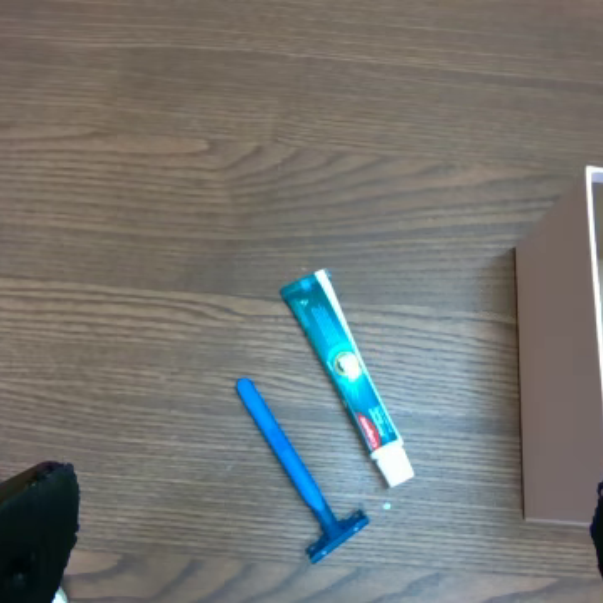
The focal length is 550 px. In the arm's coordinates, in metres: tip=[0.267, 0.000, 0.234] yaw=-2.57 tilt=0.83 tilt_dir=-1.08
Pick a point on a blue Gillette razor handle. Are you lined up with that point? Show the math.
Blue Gillette razor handle: pixel (337, 528)
Going straight down, the gripper lands at: (297, 506)
Offset right in the image ≈ 0.023 m
Offset up in the image ≈ -0.011 m
Image right, in the arm's axes = (cos(yaw), sin(yaw)) = (cos(-2.57), sin(-2.57)) = (-0.841, -0.541)
Image up, in the arm's axes = (-sin(yaw), cos(yaw)) = (0.541, -0.841)
Move = offset right * image right + offset up * image up = 0.023 * (-0.841, -0.541) + (-0.011) * (0.541, -0.841) = (-0.025, -0.003) m
Target = tip + move = (0.267, 0.000) + (-0.025, -0.003) = (0.242, -0.003) m
Length of the move = sqrt((-0.025)^2 + (-0.003)^2) = 0.025 m
Lined up (within 0.02 m)? 0.025 >= 0.02, so no
